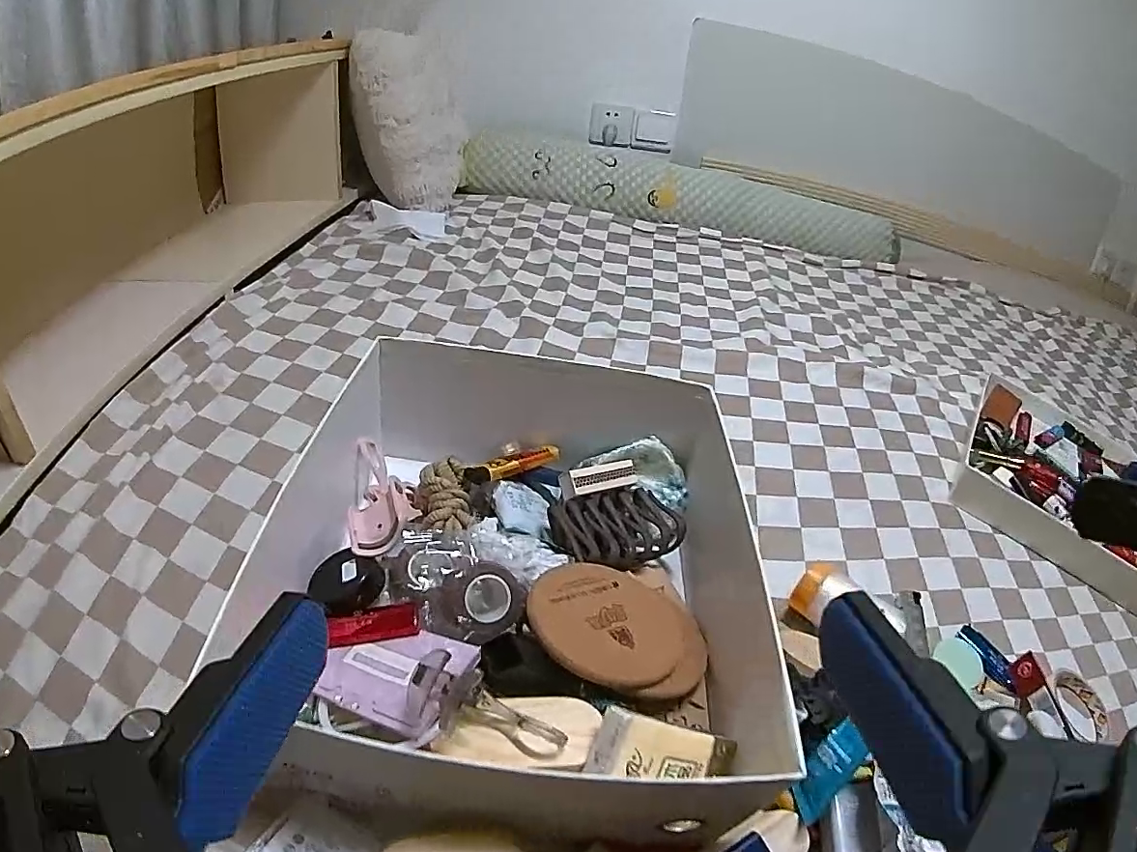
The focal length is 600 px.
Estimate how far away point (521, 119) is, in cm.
110.7
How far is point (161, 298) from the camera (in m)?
0.596
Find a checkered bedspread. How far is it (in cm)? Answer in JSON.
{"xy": [850, 374], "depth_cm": 67.7}
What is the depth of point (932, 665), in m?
0.079
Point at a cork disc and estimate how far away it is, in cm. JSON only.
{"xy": [598, 622], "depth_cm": 32.9}
